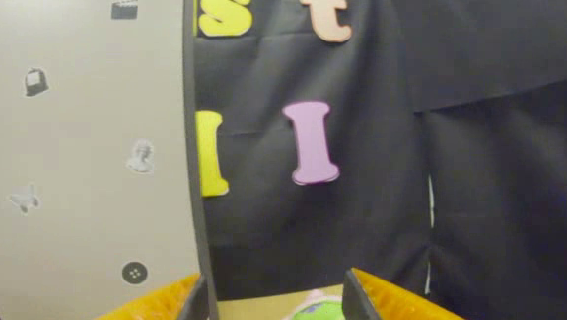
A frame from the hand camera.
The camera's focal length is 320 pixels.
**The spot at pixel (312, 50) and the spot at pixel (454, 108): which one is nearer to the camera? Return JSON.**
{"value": "spot at pixel (454, 108)"}

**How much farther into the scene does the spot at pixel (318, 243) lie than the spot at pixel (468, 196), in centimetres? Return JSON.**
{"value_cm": 15.8}

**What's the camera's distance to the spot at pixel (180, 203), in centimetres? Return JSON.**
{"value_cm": 44.2}

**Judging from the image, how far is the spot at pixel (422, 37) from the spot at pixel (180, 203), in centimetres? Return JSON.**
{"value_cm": 97.4}

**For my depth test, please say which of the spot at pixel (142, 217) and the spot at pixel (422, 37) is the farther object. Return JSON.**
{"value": "spot at pixel (422, 37)"}

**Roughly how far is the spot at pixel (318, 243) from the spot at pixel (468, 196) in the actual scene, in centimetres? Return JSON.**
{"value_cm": 51.7}

